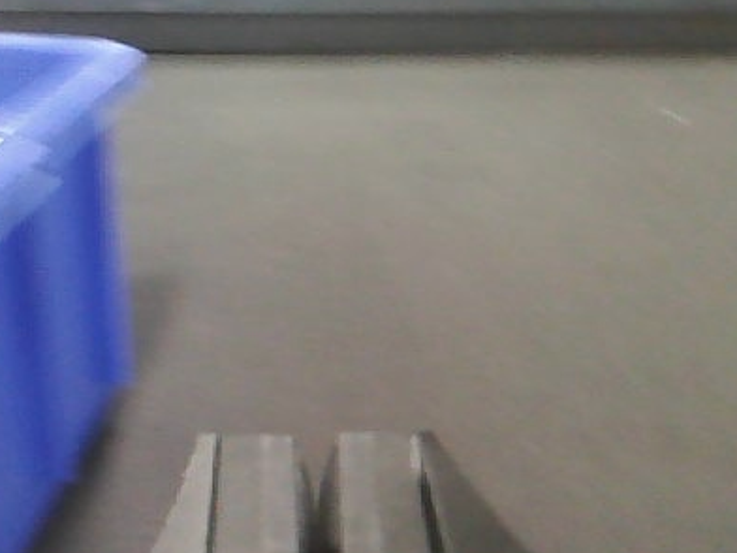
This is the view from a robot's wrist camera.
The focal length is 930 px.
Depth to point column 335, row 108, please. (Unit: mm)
791
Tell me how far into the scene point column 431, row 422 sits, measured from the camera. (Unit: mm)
438
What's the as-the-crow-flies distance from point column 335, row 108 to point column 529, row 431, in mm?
427
